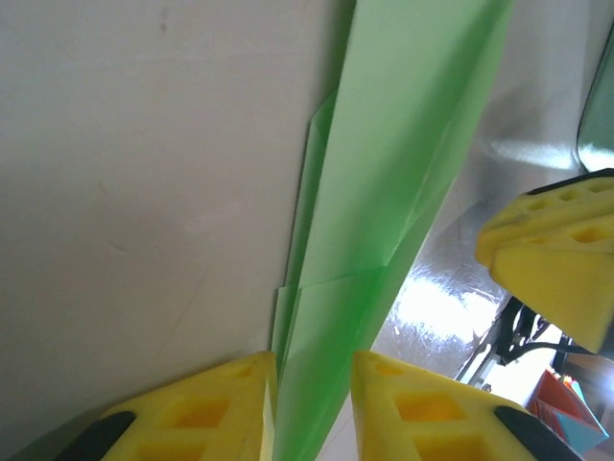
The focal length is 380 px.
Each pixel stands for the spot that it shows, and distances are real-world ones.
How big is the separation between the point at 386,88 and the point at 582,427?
74.5 cm

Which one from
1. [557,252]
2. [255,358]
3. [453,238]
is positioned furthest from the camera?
[453,238]

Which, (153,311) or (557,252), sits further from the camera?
(557,252)

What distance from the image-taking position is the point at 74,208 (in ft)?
0.198

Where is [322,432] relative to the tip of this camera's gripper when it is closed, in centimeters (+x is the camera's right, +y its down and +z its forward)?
(0.4, 4.0, 4.5)

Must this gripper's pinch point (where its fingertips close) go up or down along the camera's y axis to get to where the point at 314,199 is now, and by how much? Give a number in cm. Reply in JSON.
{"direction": "up", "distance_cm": 4.3}

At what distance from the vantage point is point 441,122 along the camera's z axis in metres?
0.139

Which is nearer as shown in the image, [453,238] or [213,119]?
[213,119]

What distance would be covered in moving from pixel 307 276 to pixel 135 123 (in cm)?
6.1

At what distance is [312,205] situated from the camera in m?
0.101

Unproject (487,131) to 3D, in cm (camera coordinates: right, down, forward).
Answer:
(8.5, -4.7, 17.7)

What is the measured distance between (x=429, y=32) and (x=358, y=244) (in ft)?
0.229

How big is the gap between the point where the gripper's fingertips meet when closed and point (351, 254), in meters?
0.040

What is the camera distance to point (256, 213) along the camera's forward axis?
8.9 cm

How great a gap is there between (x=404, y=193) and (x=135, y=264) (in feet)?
0.309

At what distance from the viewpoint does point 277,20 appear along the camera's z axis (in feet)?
0.256

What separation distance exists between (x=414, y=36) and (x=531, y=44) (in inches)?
4.60

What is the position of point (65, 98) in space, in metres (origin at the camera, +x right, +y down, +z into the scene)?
(-0.036, -0.020, 0.056)

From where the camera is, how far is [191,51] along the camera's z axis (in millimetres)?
67

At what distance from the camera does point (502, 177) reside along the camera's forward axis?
0.211m

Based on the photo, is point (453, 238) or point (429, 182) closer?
point (429, 182)

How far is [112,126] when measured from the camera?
0.061m

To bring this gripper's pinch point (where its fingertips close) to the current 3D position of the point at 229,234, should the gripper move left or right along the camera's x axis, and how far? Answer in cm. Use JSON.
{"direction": "left", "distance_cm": 1.9}

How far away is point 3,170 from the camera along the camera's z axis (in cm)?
5.3

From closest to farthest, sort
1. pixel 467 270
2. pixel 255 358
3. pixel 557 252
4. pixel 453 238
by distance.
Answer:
1. pixel 255 358
2. pixel 557 252
3. pixel 453 238
4. pixel 467 270

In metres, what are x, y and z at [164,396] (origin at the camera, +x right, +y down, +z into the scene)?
(-0.027, 0.031, 0.070)

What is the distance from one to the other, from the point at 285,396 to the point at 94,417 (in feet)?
0.185
